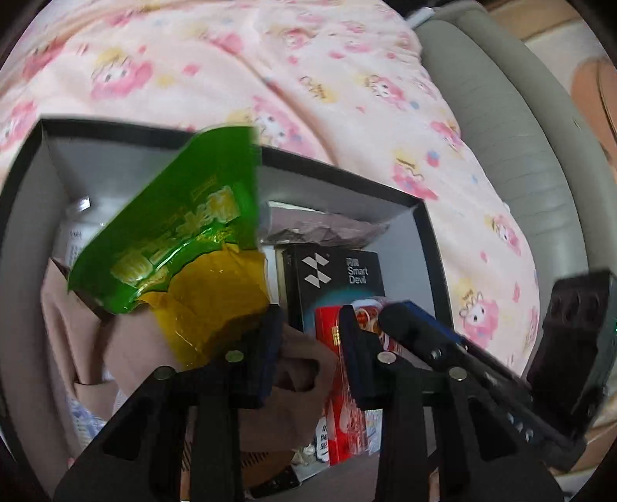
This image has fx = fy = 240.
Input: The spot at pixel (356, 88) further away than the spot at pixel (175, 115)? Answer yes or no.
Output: yes
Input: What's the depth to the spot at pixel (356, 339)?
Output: 9.2 centimetres
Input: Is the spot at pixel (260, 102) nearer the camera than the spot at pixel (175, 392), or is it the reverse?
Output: the spot at pixel (175, 392)
